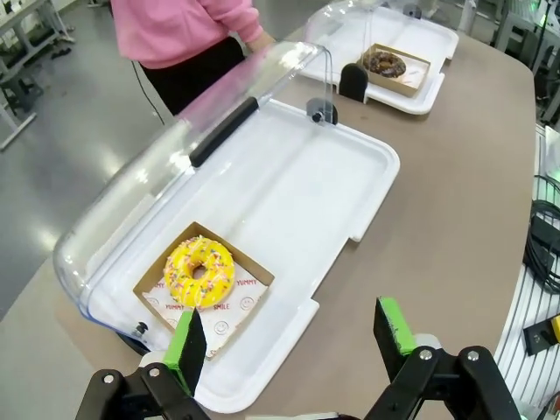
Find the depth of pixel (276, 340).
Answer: 0.366 meters.
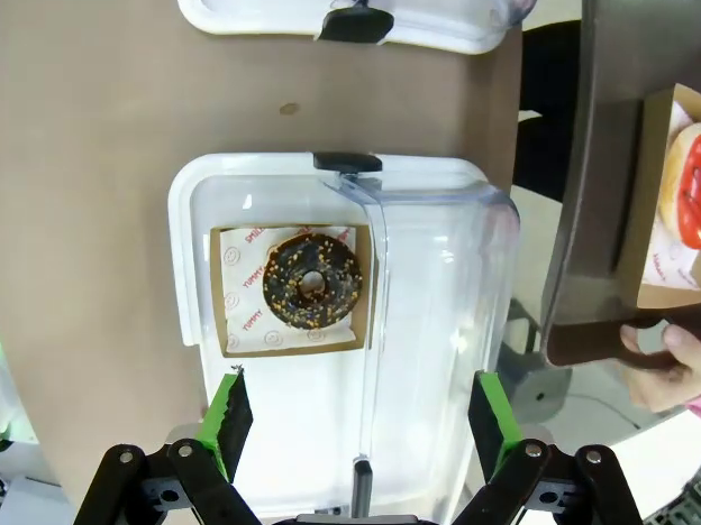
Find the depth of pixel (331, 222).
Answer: 0.371 meters.
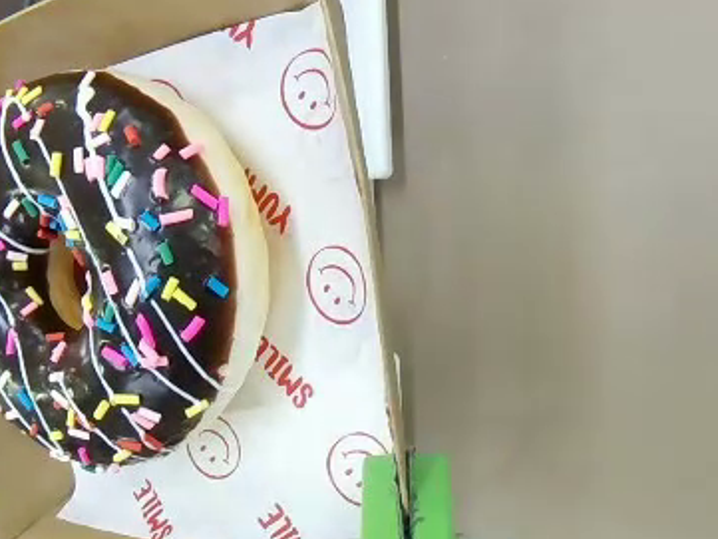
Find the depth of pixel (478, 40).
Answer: 0.394 meters.
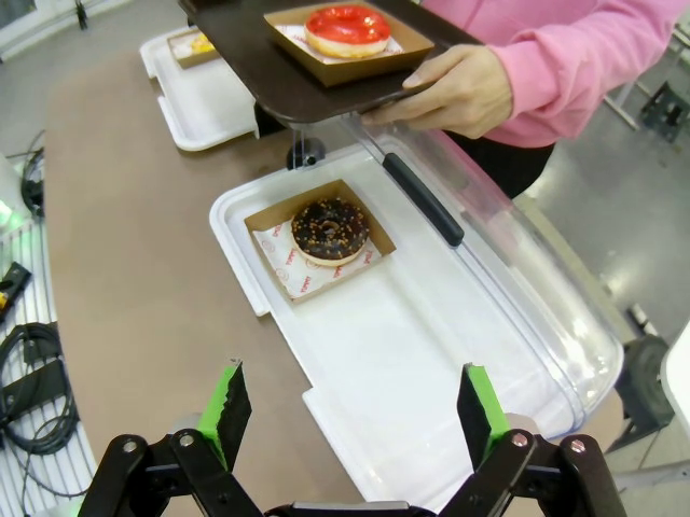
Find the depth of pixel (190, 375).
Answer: 0.404 meters.
